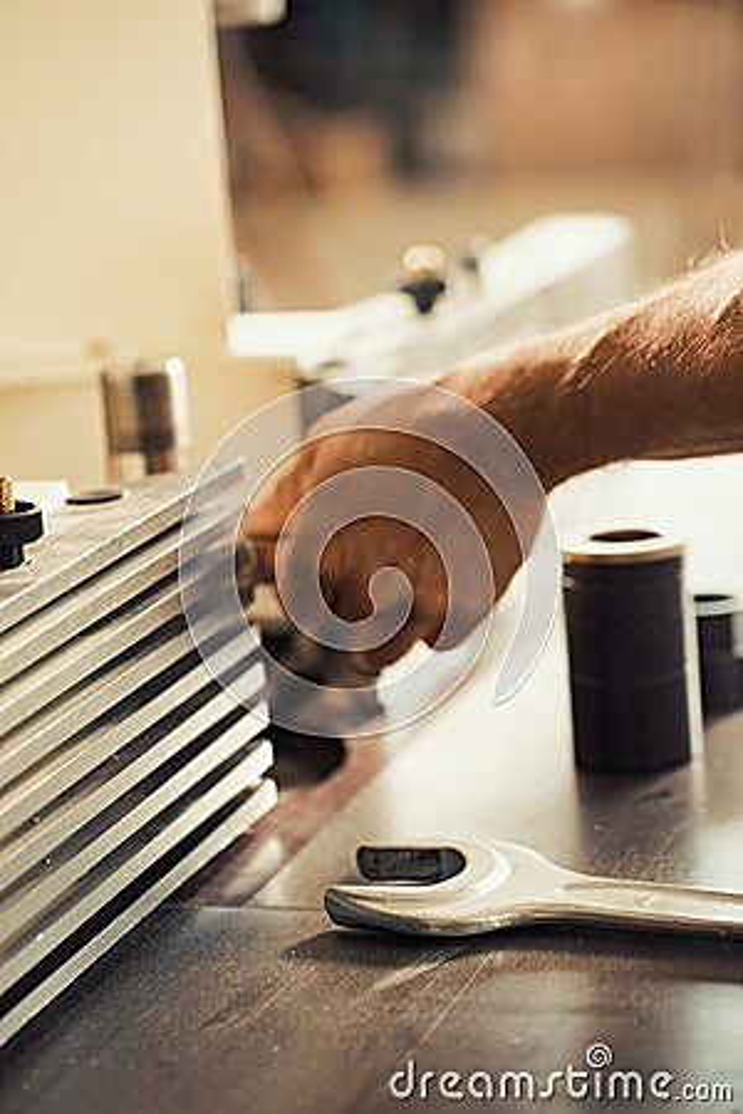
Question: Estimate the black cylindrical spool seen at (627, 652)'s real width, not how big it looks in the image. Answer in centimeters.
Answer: It's about 4.3 centimeters across.

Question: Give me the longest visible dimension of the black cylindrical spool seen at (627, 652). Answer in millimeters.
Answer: It's 88 millimeters long.

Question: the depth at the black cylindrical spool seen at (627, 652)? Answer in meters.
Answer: The camera is 1.131 meters from the black cylindrical spool seen at (627, 652).

